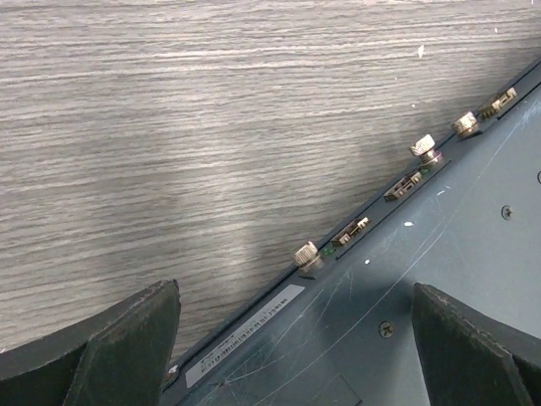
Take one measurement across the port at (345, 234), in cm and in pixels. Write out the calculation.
Real span: about 1.7 cm
Opposite edges: (334, 245), (366, 217)
Span in the image = sqrt((366 - 334)^2 + (245 - 217)^2) = 43 px
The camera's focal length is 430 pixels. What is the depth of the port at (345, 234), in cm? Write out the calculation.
Distance = focal length * real span / span in the image = 430 * 1.7 / 43 = 17.0 cm
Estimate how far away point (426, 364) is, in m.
0.134
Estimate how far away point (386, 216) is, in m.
0.158
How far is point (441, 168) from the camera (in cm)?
16.6
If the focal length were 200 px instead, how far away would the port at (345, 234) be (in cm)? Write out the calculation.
Distance = focal length * real span / span in the image = 200 * 1.7 / 43 = 7.9 cm
